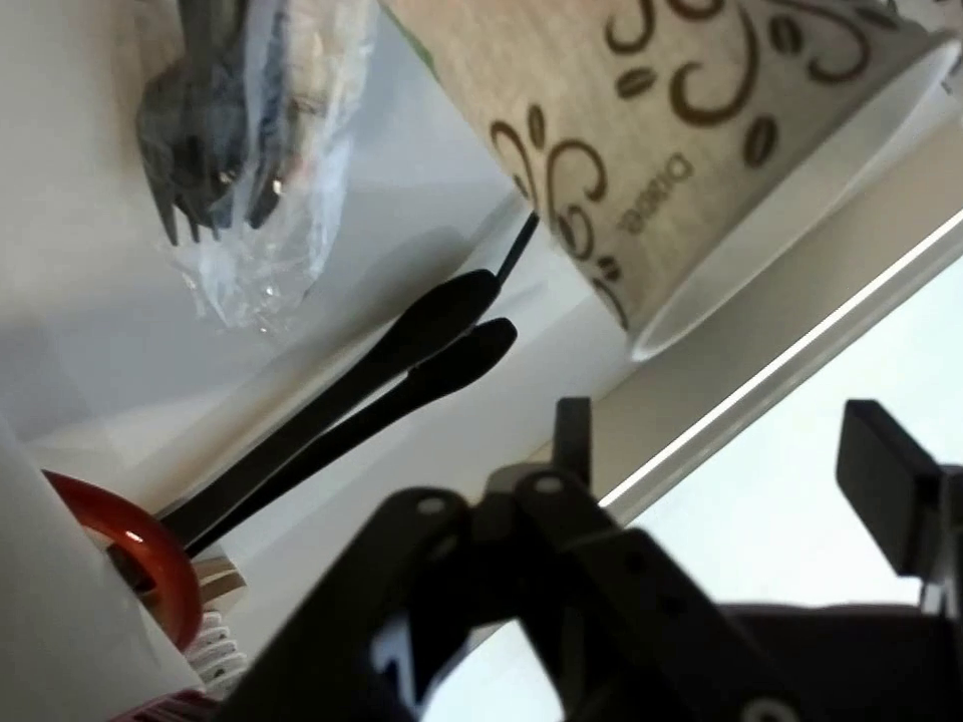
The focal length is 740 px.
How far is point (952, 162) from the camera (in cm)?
102.6
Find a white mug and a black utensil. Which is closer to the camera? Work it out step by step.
White mug: at (56, 653), depth ≈ 16.3 cm
Black utensil: at (470, 357), depth ≈ 41.7 cm
Compare the depths: 16.3 < 41.7
Closer to the camera: white mug
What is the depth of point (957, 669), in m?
0.080
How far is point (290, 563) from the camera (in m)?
0.627
